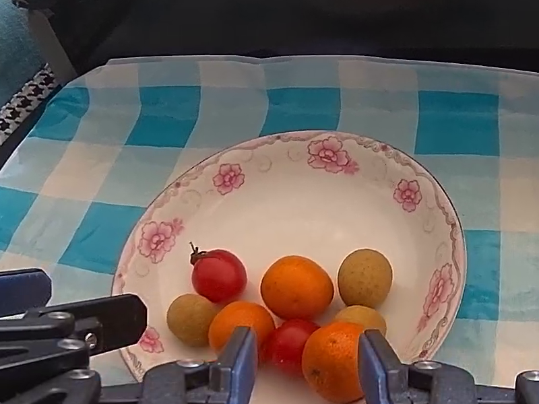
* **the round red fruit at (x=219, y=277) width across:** 1 inch
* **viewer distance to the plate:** 12 inches
